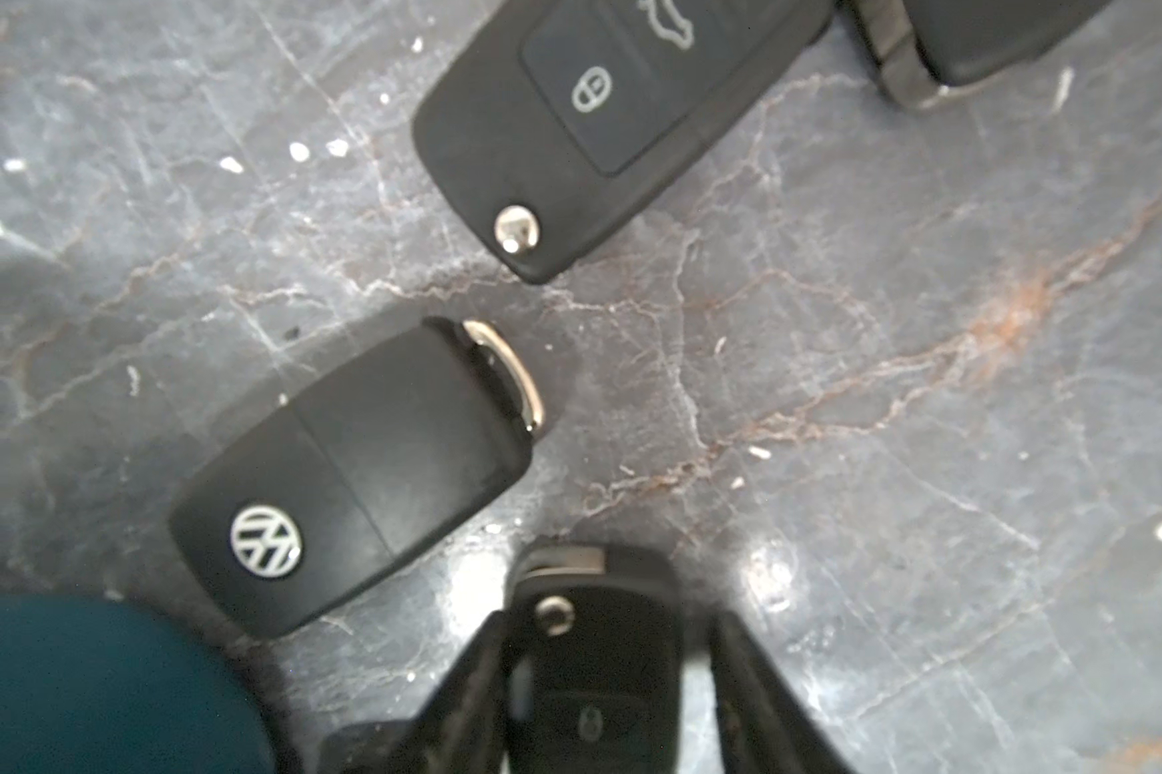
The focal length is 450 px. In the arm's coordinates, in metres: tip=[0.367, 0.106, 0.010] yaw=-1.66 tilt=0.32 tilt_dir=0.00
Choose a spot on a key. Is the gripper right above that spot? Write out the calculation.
Key: pixel (596, 666)
Where the gripper would land: (619, 630)
Gap right in the image ≈ -0.004 m
Gap up in the image ≈ 0.004 m
Image right, in the arm's axes = (cos(yaw), sin(yaw)) = (cos(-1.66), sin(-1.66)) = (-0.089, -0.996)
Image up, in the arm's axes = (-sin(yaw), cos(yaw)) = (0.996, -0.089)
Move = gap right × image right + gap up × image up = -0.004 × (-0.089, -0.996) + 0.004 × (0.996, -0.089) = (0.004, 0.004) m
Target = tip + move = (0.367, 0.106) + (0.004, 0.004) = (0.371, 0.110) m
Length of the move = √(0.004² + 0.004²) = 0.006 m
Lined up (within 0.02 m)? 0.006 < 0.02, so yes
